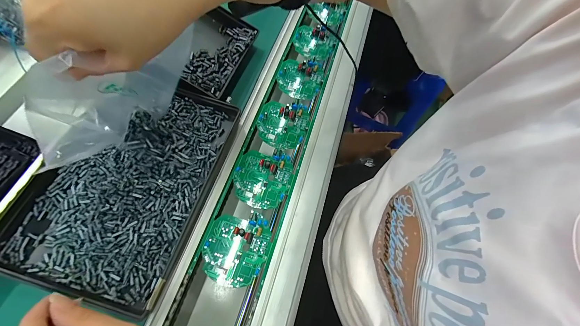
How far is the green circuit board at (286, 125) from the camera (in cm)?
43.5
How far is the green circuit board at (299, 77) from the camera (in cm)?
48.2
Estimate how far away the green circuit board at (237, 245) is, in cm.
34.4
